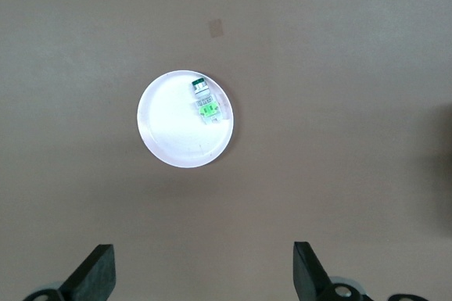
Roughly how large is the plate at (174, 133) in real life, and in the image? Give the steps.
Actual span ~ 18.5 cm
Opposite edges: (185, 70), (185, 167)
Span in pixels = 167 - 70 = 97 px
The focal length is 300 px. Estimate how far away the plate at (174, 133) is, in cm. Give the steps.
Distance from the camera = focal length * actual span / span in pixels = 300 * 18.5 / 97 = 57.2 cm
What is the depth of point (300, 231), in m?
0.599
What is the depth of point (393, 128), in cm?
54.3
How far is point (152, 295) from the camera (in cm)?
66.9
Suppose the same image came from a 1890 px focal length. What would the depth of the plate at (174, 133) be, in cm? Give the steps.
Distance from the camera = focal length * actual span / span in pixels = 1890 * 18.5 / 97 = 360.5 cm
